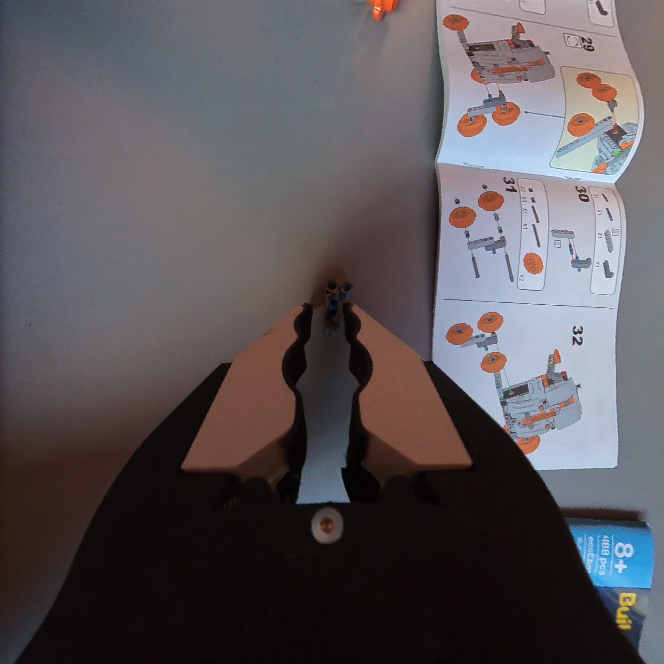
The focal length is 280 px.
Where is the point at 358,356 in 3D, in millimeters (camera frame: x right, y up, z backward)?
(10, -9, -104)

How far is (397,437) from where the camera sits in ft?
0.229

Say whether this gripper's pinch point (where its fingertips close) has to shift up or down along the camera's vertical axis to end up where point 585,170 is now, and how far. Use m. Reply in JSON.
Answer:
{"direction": "up", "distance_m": 0.089}

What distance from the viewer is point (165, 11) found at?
0.153 m

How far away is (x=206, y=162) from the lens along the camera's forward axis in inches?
6.02

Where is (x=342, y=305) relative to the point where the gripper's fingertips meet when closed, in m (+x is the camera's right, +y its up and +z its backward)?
(0.008, 0.002, -0.004)

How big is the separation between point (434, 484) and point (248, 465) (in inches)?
1.64

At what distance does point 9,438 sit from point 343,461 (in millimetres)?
166

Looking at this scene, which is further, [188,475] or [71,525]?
[71,525]

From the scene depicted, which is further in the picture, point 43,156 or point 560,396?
point 560,396

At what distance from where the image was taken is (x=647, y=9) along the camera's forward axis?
193 millimetres

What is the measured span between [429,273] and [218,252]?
122 millimetres

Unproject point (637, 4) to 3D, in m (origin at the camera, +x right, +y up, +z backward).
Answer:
(0.210, 0.226, -0.192)

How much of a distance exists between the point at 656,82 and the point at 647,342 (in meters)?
0.180

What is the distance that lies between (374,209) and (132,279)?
5.44 inches

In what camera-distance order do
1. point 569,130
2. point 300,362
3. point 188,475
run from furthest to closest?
point 569,130 → point 300,362 → point 188,475

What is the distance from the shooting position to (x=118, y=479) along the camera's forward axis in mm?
62

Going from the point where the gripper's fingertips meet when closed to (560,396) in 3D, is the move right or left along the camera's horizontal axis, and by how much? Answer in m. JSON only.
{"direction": "right", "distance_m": 0.144}

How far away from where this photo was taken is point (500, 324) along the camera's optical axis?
0.556 ft

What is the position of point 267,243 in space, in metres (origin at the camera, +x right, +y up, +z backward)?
(-0.036, 0.049, -0.156)

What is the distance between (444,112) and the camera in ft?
0.529

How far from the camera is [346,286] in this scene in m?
0.156

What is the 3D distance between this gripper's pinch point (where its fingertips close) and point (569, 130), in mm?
178

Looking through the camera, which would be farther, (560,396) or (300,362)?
(560,396)

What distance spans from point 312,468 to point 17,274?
18.1cm

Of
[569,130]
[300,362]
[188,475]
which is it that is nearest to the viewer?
[188,475]

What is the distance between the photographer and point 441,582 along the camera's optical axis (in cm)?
4.3
